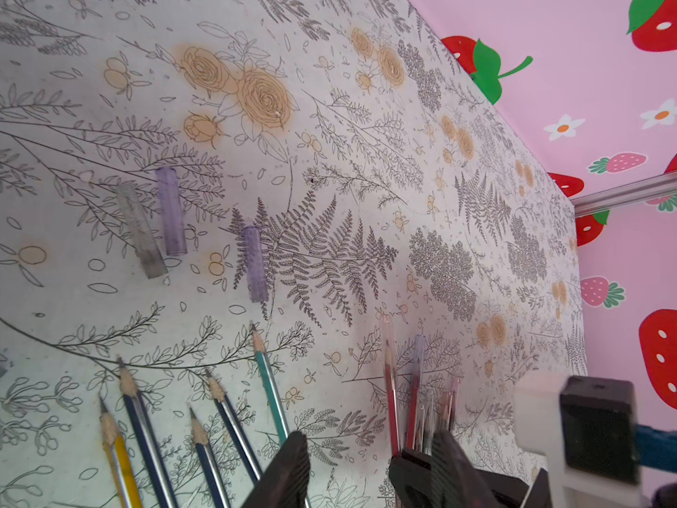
**Say the depth of pixel (4, 471). In centimeters, please.**
13.9 centimetres

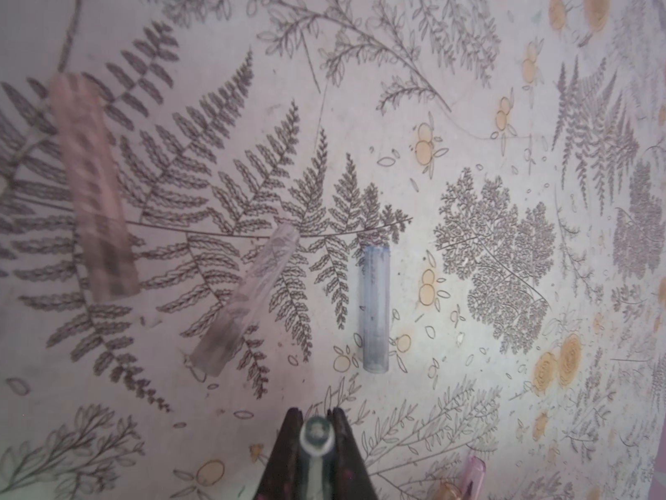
**Say the depth of pixel (324, 193). In centimeters, please.**
9.8 centimetres

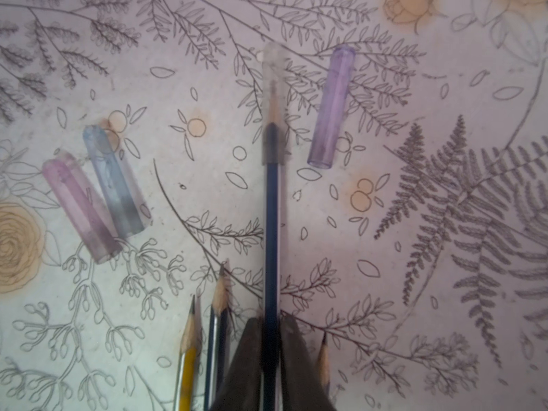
**Say the depth of pixel (112, 27). In centimeters, please.**
10.5 centimetres

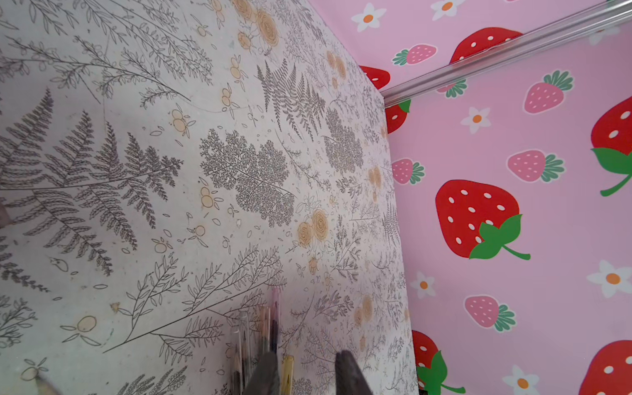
**Say the depth of pixel (512, 374). In centimeters, please.**
57.6 centimetres

